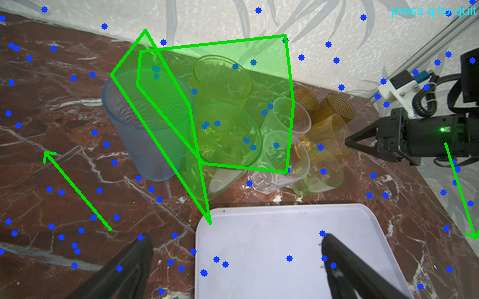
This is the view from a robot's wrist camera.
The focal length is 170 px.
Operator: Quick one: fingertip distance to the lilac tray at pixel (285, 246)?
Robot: ~22 centimetres.
